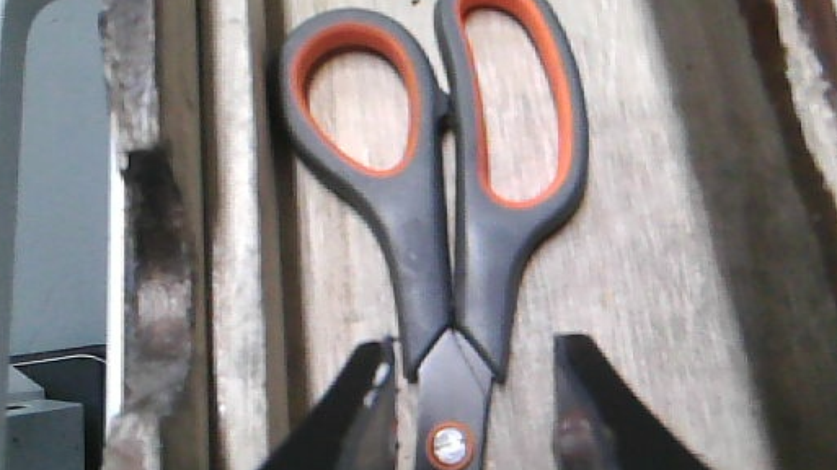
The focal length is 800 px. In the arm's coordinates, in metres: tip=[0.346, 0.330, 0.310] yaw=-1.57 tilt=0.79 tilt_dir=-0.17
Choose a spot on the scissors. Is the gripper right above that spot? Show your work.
Scissors: at (454, 317)
Going straight down, the gripper lands at: (432, 444)
Error right in the picture ≈ 0.005 m
Error up in the picture ≈ 0.028 m
Picture right, in the arm's axes = (cos(yaw), sin(yaw)) = (cos(-1.57), sin(-1.57)) = (0.001, -1.000)
Picture up, in the arm's axes = (-sin(yaw), cos(yaw)) = (1.000, 0.001)
Move = error right × picture right + error up × picture up = 0.005 × (0.001, -1.000) + 0.028 × (1.000, 0.001) = (0.028, -0.005) m
New position = tip + move = (0.346, 0.330) + (0.028, -0.005) = (0.374, 0.325) m
Length of the move = √(0.028² + (-0.005)²) = 0.028 m
Lined up (within 0.02 m)? 0.028 ≥ 0.02, so no
